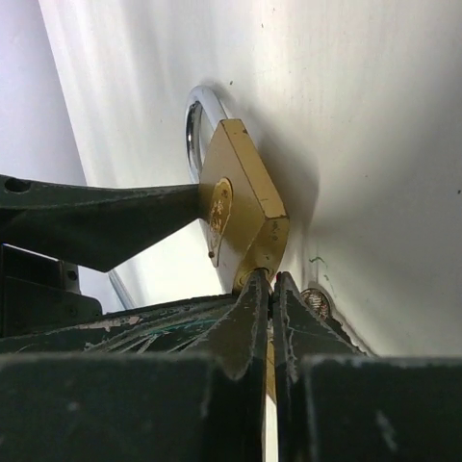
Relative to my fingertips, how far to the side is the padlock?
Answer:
Left 0.9 cm
